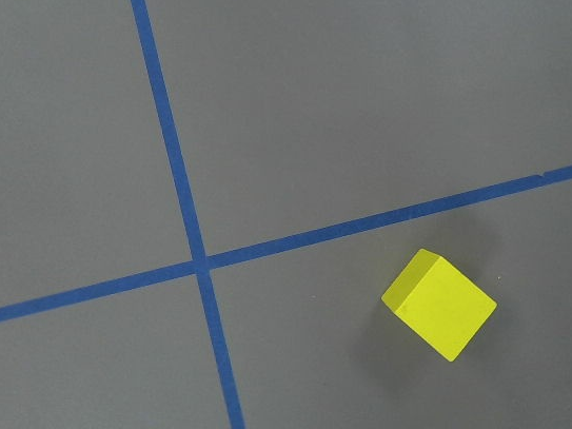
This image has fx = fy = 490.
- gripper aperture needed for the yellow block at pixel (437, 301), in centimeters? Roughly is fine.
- About 6 cm.
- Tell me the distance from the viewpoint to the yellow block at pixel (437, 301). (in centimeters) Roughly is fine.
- About 32 cm from the camera.
